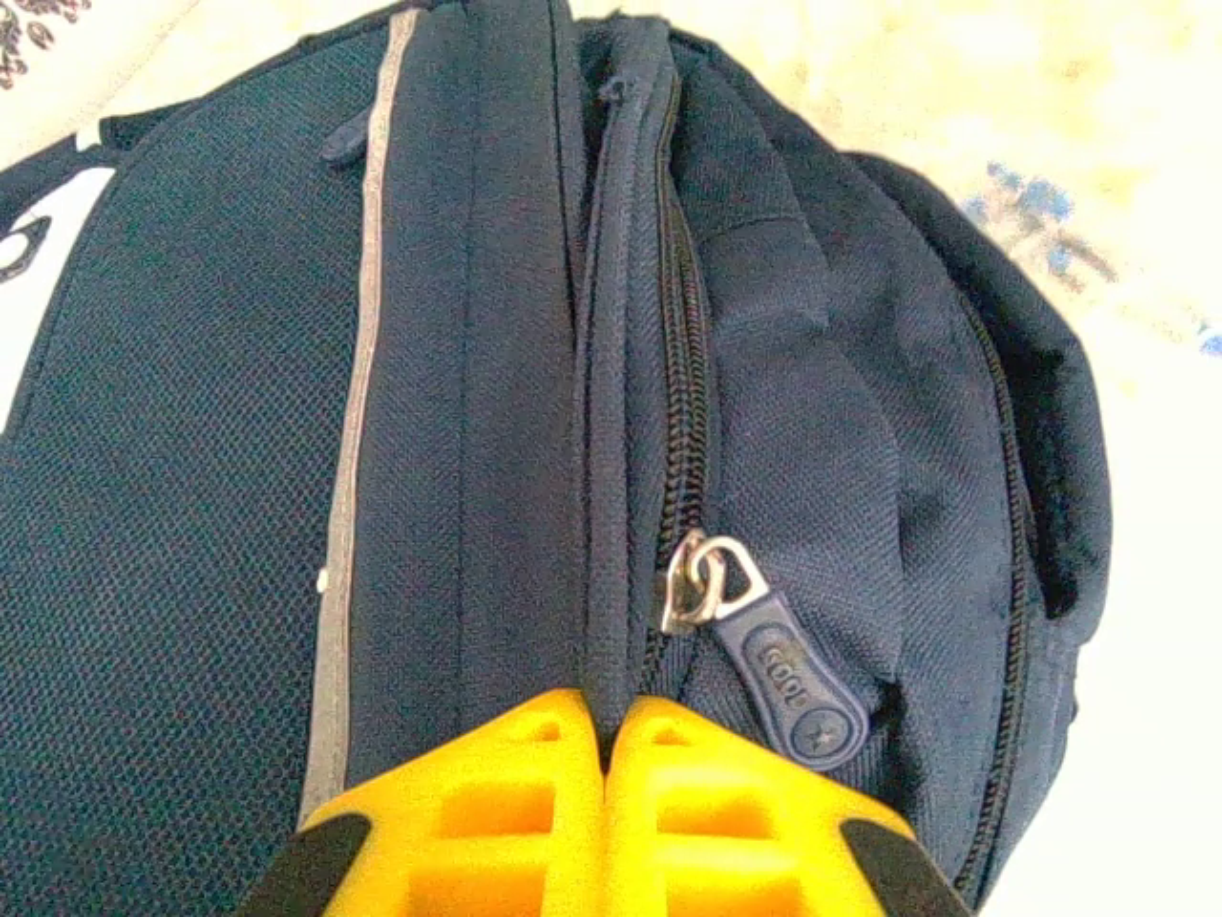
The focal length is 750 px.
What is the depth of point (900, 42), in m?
0.345
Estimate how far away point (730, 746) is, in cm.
7.8
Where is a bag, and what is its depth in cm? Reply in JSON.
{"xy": [489, 300], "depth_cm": 13.8}
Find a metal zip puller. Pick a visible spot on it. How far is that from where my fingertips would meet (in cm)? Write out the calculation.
Where the fingertips would meet: at (604, 739), depth ≈ 9.4 cm
Metal zip puller: at (816, 725), depth ≈ 10.5 cm
Forward = object depth − fingertip depth = 10.5 − 9.4 = 1.1 cm
Right of the fingertips ≈ 3.0 cm
Down from the fingertips ≈ 0.2 cm
Distance = √(forward² + right² + down²) = √(1.1² + 3.0² + 0.2²) = 3.2 cm
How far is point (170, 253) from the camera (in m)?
0.195
